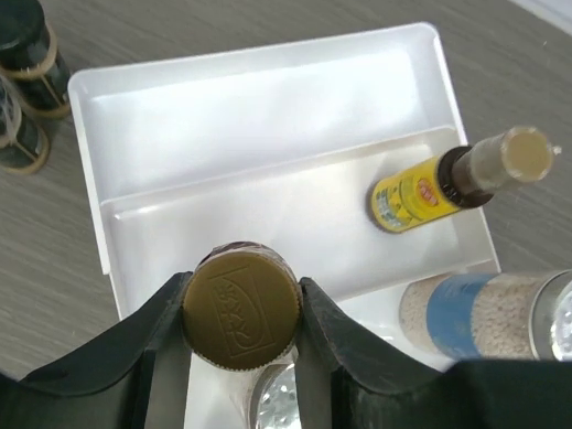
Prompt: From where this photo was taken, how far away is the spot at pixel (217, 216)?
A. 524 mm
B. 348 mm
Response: B

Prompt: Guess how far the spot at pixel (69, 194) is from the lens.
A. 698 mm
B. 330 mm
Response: B

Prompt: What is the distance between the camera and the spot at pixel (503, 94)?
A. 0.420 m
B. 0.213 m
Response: A

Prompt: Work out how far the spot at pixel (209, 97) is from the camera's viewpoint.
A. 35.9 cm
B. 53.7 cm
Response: A

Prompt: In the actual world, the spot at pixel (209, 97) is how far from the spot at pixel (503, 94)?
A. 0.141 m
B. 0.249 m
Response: B

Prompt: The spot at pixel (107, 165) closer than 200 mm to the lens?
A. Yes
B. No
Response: B

